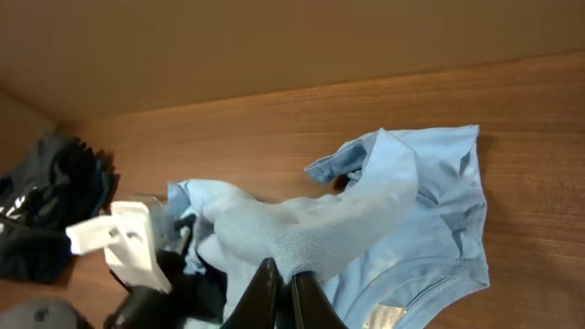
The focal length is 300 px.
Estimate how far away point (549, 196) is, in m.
0.306
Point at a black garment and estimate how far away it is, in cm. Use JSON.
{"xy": [51, 191], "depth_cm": 54.7}
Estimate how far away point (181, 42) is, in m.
0.484
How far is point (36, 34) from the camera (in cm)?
53.2
